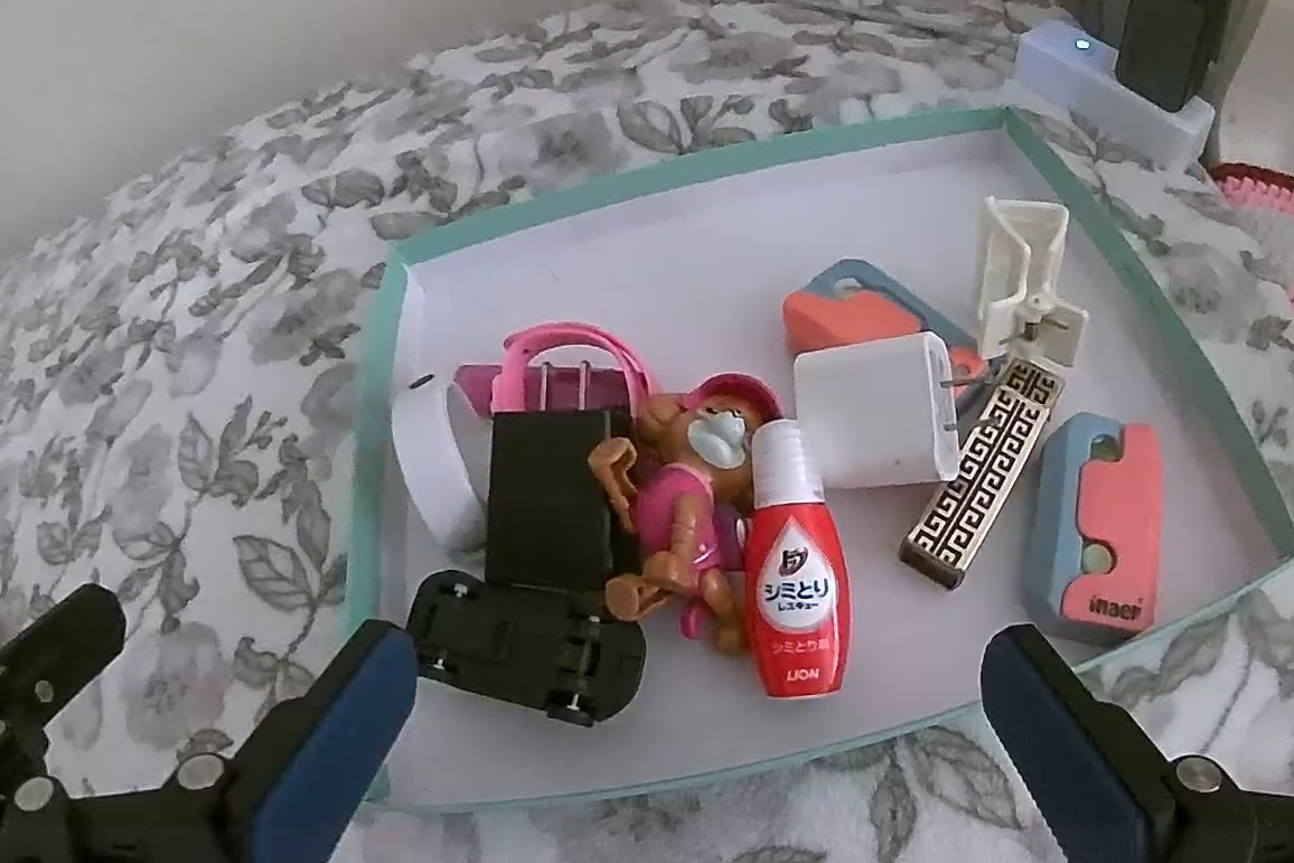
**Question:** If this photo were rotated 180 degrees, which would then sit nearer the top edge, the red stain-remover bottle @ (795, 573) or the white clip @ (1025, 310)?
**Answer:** the red stain-remover bottle

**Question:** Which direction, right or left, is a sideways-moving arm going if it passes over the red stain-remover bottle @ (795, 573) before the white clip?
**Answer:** right

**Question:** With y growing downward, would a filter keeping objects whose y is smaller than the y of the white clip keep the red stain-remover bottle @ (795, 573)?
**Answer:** no

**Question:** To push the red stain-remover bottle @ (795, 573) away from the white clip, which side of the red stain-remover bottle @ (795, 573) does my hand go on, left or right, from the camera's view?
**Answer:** right

